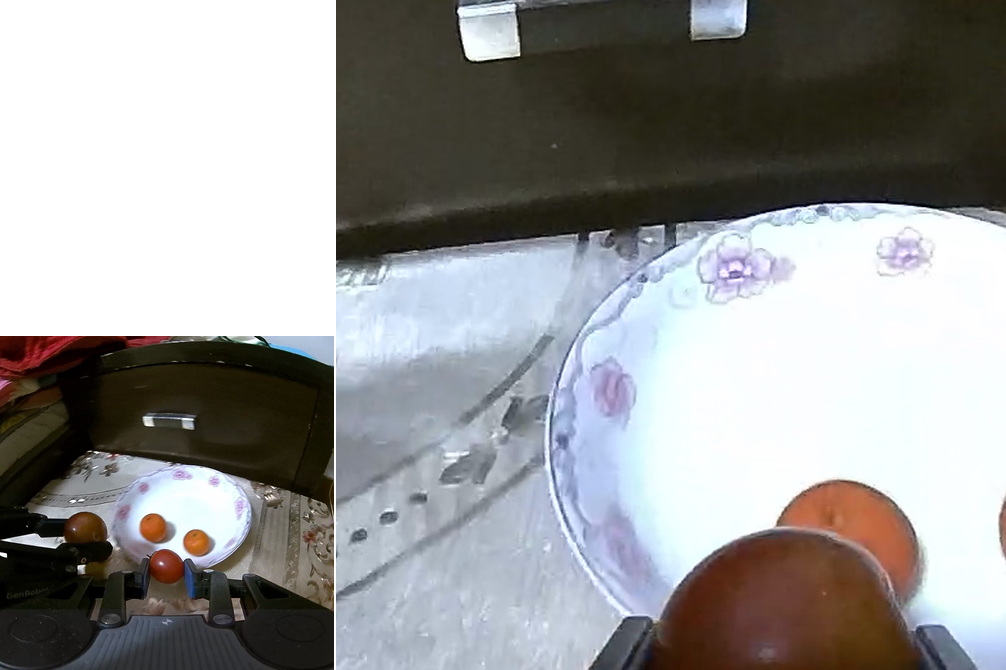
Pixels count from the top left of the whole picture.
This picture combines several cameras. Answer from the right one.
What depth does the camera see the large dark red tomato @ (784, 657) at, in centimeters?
12.2 centimeters.
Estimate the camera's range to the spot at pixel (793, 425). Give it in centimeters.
27.3 centimeters.
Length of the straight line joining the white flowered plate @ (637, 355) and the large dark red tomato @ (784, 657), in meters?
0.161 meters.
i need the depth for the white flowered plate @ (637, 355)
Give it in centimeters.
27.6 centimeters.
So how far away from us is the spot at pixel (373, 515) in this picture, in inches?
10.3 inches.
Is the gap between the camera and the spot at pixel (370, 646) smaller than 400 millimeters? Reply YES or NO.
YES.
